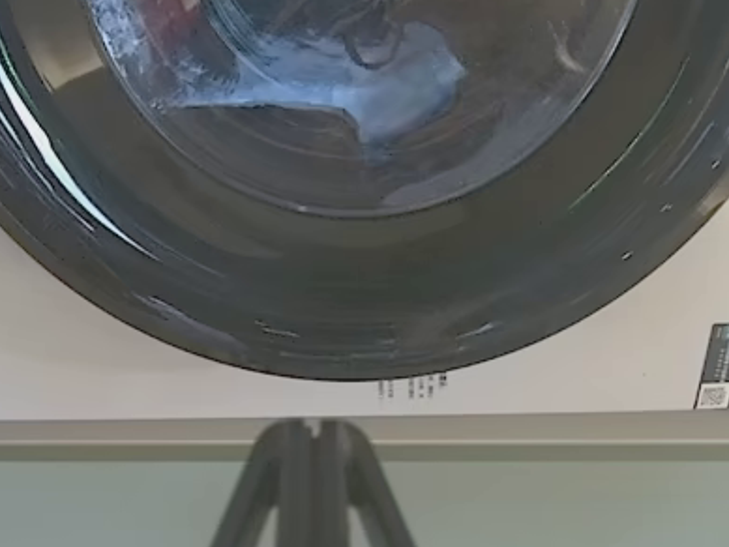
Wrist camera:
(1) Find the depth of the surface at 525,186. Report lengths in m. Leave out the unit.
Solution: 0.531
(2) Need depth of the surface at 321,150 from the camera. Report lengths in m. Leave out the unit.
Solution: 0.535
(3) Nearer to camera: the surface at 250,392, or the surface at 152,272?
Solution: surface at 152,272
